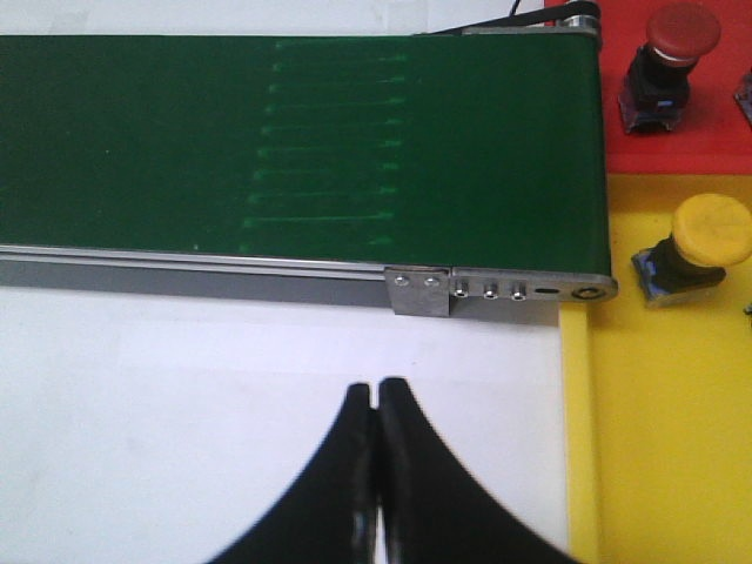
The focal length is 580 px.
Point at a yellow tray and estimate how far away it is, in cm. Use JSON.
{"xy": [659, 388], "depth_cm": 32.1}
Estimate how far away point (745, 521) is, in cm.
29.2
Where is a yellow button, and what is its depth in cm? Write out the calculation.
Location: (711, 229)
Opposite edges: (712, 194), (712, 266)
Apparent size = 266 - 194 = 72 px
Physical size: about 3.6 cm
Distance = focal length * physical size / apparent size = 580 * 3.6 / 72 = 29.0 cm
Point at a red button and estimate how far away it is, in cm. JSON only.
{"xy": [683, 28], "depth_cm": 31.8}
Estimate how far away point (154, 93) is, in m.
0.353
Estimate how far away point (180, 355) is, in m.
0.364
